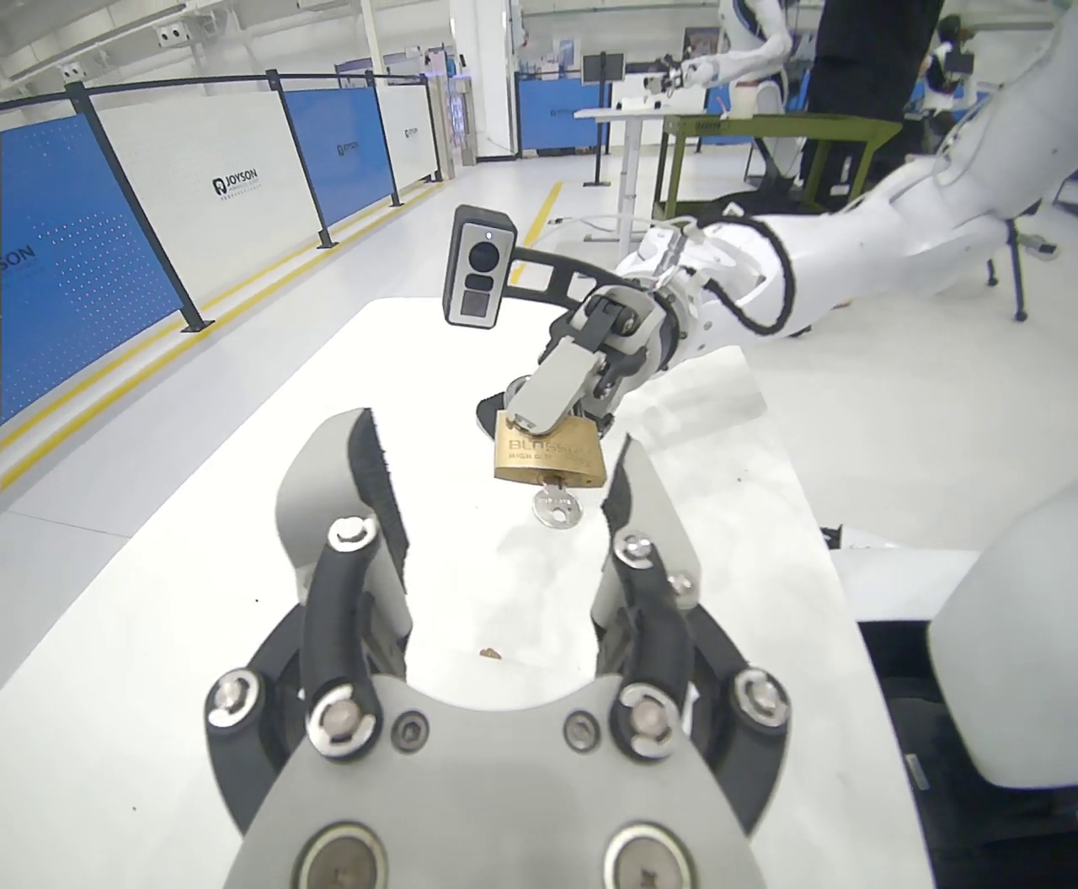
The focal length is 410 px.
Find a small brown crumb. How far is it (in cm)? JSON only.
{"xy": [489, 654], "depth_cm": 26.4}
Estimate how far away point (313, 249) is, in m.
3.16
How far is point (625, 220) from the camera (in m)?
2.14
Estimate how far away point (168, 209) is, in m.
2.01
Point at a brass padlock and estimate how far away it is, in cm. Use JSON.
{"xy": [549, 453], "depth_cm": 16.0}
